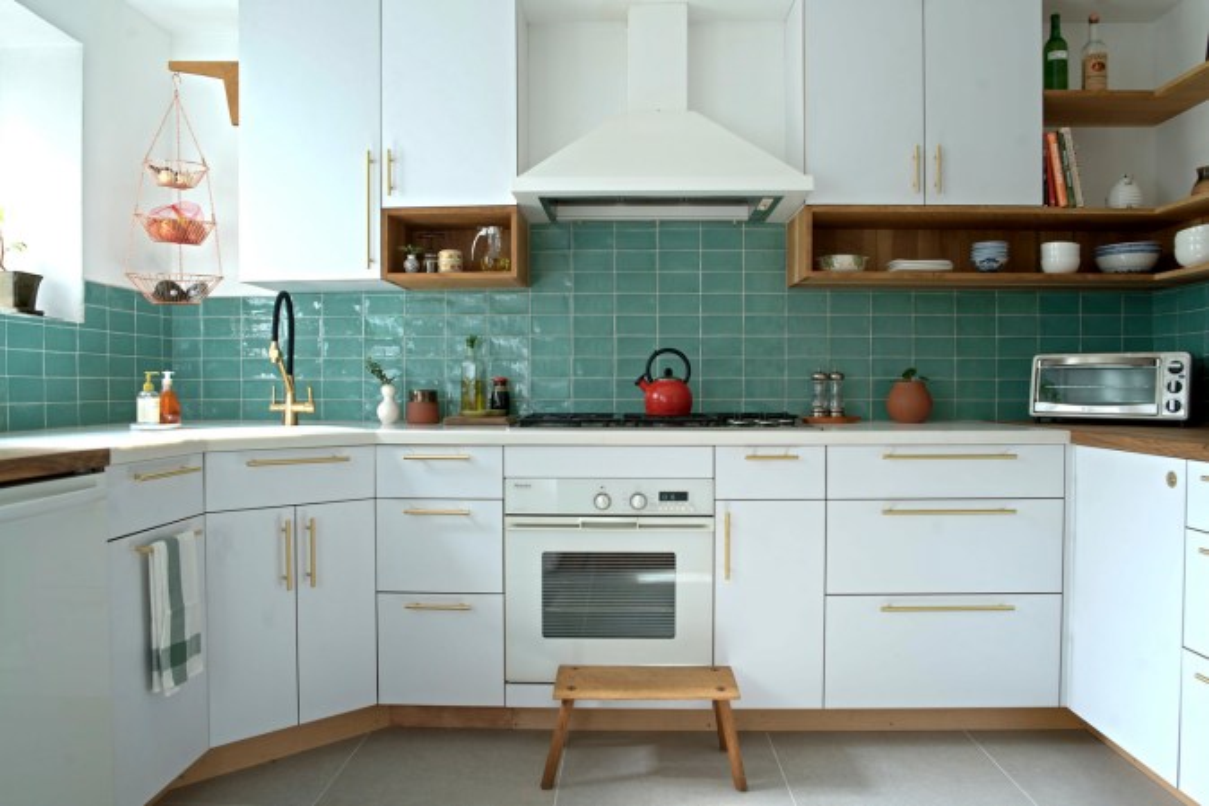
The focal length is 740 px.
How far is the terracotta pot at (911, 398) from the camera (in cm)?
273.4
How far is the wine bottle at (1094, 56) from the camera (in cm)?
263.7
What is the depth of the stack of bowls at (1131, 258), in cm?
259.6
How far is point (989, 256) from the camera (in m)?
2.611
